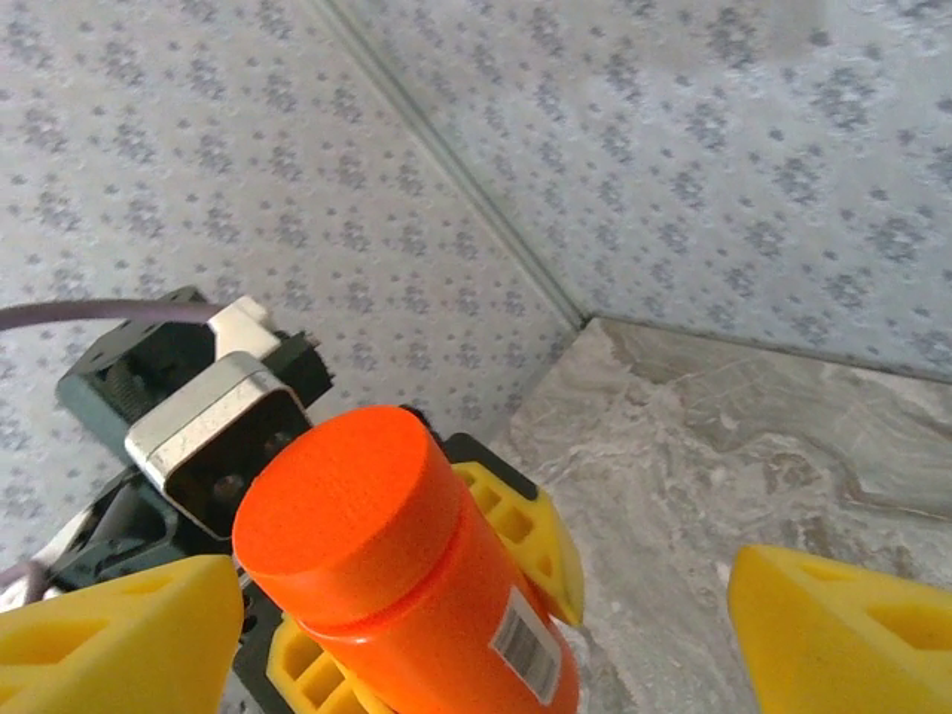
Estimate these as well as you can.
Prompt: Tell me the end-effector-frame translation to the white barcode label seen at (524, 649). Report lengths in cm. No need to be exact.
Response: right: 1, then down: 6, then forward: 3

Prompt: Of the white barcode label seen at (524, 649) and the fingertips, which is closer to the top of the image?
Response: the fingertips

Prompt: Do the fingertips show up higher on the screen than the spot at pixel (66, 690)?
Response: yes

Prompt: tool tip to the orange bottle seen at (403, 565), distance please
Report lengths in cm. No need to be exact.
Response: 3

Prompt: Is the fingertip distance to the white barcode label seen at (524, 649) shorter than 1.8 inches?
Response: no

